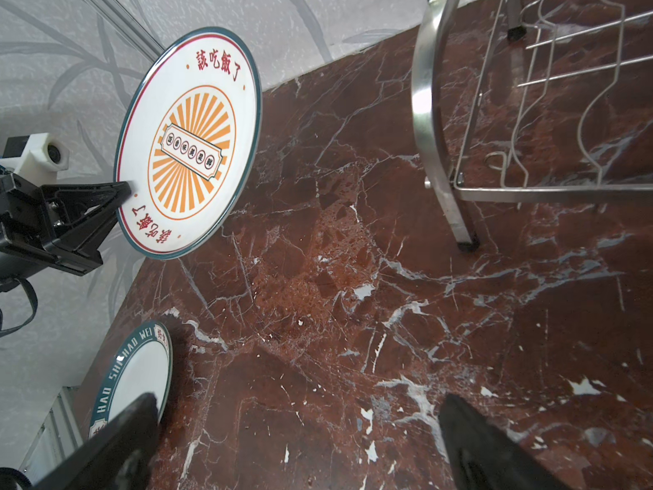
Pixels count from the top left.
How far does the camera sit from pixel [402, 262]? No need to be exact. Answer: 11 in.
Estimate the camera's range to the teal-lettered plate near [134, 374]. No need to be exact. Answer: 17 in.
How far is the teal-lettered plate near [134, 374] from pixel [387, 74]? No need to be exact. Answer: 23 in.
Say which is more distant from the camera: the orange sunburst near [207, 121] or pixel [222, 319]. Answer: Pixel [222, 319].
